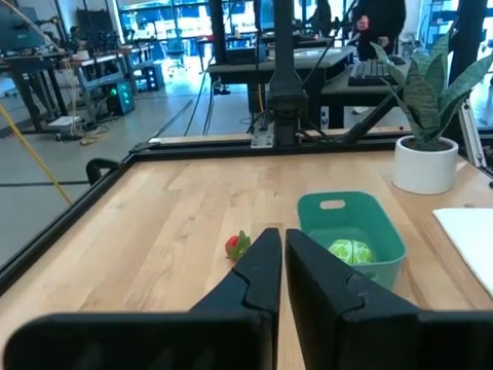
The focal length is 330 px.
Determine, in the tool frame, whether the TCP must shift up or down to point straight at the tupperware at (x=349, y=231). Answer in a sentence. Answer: To aim directly at the tupperware at (x=349, y=231), the end effector must shift, in its own frame, down.
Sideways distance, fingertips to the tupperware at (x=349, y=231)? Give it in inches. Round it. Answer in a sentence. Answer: The arm's lateral step to align the jaws with the tupperware at (x=349, y=231) is 5in to the right.
